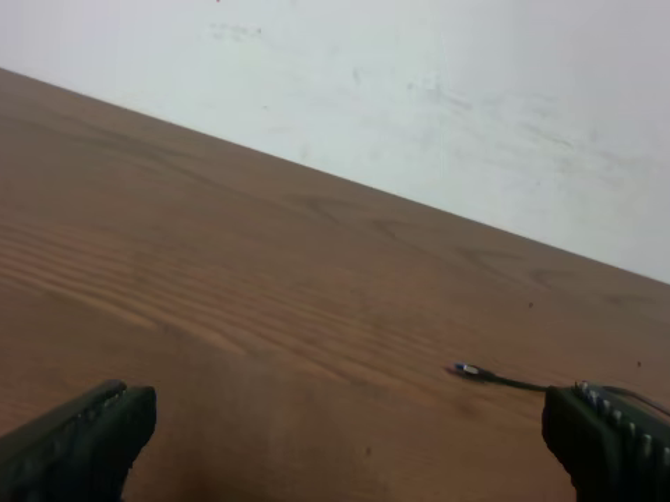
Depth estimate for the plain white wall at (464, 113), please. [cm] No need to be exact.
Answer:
55 cm
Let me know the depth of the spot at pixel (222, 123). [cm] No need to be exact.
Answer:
59 cm
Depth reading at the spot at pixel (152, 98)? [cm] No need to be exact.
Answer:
58 cm
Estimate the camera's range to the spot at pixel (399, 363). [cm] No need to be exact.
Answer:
35 cm
